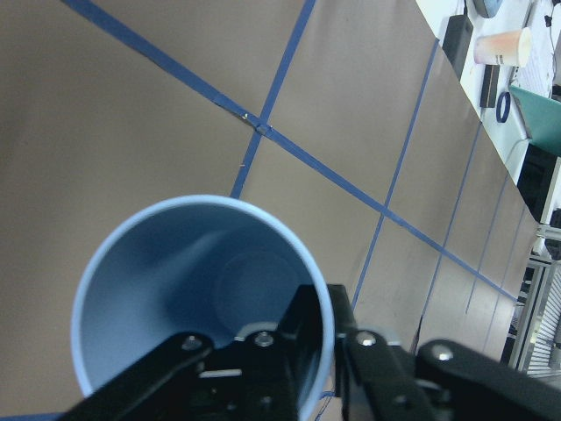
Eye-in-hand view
Input: Could you estimate how far point (253,227) is from the camera?
Output: 18.0cm.
Input: At what distance from the camera does point (174,387) appear?
Output: 9.5cm or so.
Input: Hey, which is nearer the camera, point (240,260) or point (440,293)?
Output: Point (240,260).
